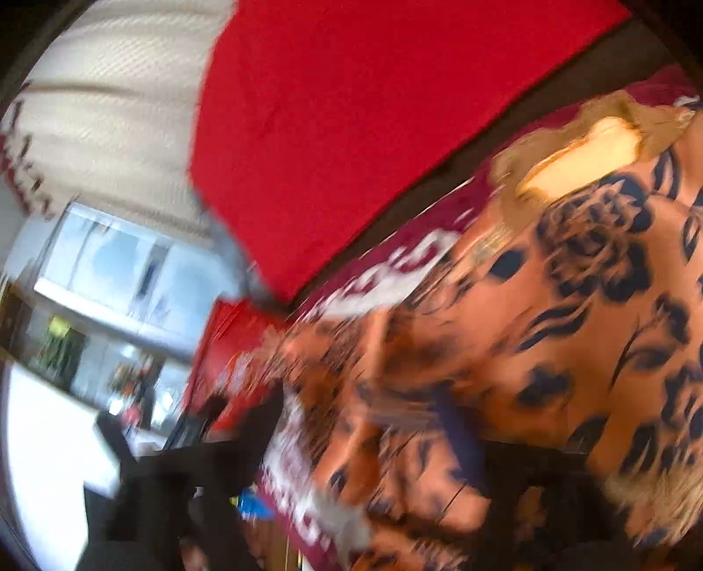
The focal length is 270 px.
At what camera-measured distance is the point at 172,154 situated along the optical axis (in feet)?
2.212

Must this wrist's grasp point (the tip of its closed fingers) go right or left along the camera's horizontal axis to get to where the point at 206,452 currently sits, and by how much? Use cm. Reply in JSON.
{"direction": "left", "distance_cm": 4.5}

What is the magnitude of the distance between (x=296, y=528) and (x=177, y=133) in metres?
1.055

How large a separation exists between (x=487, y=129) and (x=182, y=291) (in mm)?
1251

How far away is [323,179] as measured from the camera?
35.2 cm

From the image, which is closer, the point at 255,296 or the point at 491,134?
the point at 491,134

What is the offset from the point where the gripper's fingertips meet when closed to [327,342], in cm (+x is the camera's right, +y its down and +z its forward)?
(-3.6, 0.4, 20.1)

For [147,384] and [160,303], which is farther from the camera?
[147,384]

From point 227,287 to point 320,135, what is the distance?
102.7 cm

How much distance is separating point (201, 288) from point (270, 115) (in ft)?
3.219

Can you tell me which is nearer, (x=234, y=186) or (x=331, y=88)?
(x=331, y=88)

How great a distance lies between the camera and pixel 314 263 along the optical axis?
1.571 ft

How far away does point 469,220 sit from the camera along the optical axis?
0.674 ft

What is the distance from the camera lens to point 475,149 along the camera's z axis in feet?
0.721

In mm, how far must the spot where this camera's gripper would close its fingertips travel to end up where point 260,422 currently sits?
56

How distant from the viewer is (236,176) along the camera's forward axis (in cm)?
47.3

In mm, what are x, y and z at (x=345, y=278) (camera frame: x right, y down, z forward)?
(-16, -44, 384)

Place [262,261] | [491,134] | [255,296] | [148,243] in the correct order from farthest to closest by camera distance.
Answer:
[148,243]
[255,296]
[262,261]
[491,134]

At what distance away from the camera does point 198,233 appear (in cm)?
110.4

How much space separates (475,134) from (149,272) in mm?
1307

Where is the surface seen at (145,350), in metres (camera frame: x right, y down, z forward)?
(-1.125, 0.222, 1.105)

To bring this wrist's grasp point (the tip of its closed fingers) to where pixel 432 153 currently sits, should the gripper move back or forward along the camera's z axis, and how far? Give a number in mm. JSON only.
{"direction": "forward", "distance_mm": 116}

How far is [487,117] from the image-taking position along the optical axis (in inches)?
7.23

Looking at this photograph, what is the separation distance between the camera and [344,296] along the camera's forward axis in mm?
358

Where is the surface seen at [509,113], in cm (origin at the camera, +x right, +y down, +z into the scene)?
(14.1, -17.9, 16.9)

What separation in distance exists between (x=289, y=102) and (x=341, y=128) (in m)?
0.106

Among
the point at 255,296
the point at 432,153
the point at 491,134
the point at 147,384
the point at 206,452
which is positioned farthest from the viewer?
the point at 147,384
